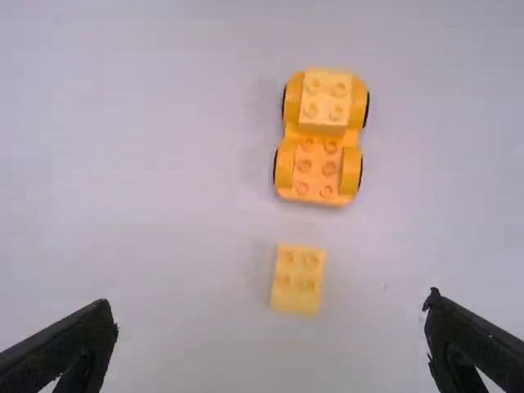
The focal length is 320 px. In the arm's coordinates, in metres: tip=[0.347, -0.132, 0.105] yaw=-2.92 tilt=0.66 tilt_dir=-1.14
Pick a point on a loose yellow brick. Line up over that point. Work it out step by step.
Loose yellow brick: at (296, 280)
Spot straight below the gripper: (299, 285)
Offset right in the image ≈ -0.002 m
Offset up in the image ≈ 0.004 m
Image right, in the arm's axes = (cos(yaw), sin(yaw)) = (cos(-2.92), sin(-2.92)) = (-0.976, -0.220)
Image up, in the arm's axes = (-sin(yaw), cos(yaw)) = (0.220, -0.976)
Move = offset right × image right + offset up × image up = -0.002 × (-0.976, -0.220) + 0.004 × (0.220, -0.976) = (0.003, -0.003) m
New position = tip + move = (0.347, -0.132) + (0.003, -0.003) = (0.350, -0.135) m
Length of the move = √(0.003² + (-0.003)²) = 0.004 m
Lined up before the move (within 0.02 m)? 0.004 < 0.02, so yes
